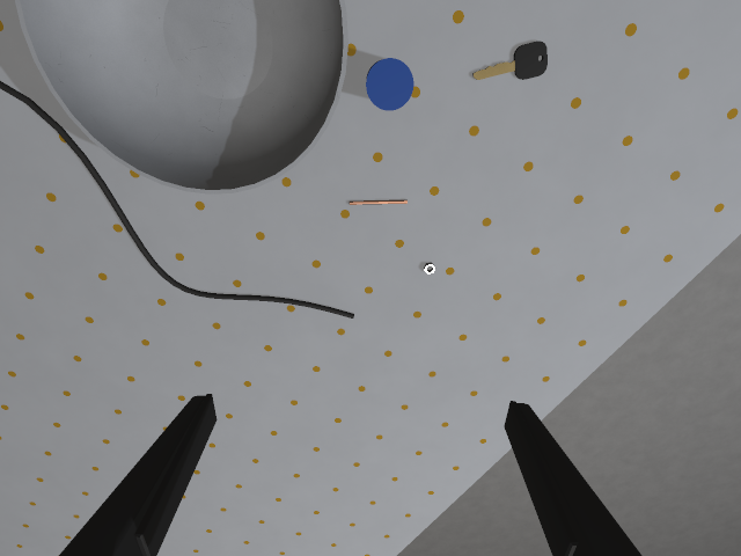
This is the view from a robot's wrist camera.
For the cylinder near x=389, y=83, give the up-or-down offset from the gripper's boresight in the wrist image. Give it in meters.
Up by 0.074 metres
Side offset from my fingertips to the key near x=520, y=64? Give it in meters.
Right by 0.116 metres
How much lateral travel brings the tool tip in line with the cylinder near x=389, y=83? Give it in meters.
Right by 0.014 metres
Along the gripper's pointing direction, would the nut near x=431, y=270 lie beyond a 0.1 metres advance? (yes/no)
Yes
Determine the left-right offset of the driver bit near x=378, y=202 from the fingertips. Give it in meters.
Right by 0.009 metres
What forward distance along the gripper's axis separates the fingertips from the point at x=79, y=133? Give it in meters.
0.270 metres
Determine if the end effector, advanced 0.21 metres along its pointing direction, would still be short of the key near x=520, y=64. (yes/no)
Yes
